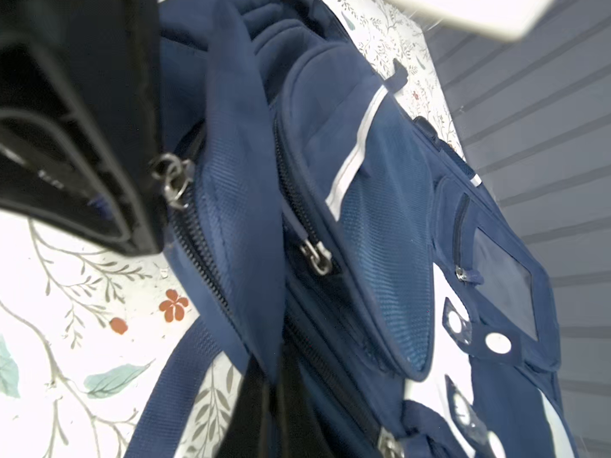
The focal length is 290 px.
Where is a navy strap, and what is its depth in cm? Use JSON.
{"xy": [159, 429], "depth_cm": 14.2}
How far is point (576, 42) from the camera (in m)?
0.400
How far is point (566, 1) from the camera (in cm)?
41.4
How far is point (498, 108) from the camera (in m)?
0.472
